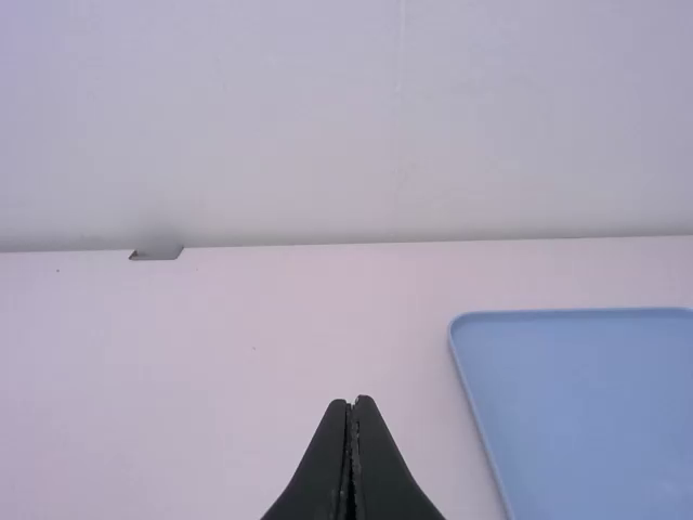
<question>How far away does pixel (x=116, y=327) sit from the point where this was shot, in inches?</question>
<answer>16.9</answer>
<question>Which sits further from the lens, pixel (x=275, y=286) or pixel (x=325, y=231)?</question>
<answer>pixel (x=325, y=231)</answer>
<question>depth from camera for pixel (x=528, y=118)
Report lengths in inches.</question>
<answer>20.6</answer>
